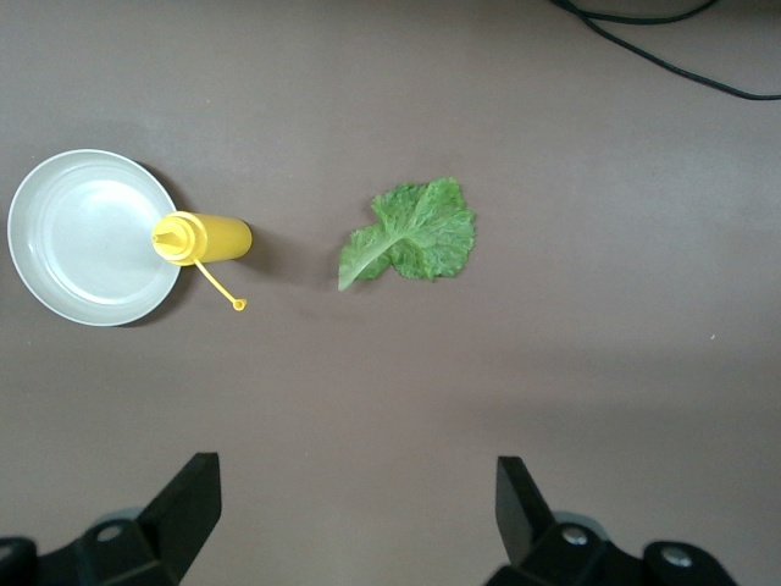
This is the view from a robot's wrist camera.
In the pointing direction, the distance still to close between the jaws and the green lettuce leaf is 37.7 centimetres.
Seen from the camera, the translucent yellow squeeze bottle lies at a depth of 40.0 centimetres.
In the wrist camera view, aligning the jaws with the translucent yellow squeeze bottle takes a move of 16.1 centimetres to the left and 8.0 centimetres up.
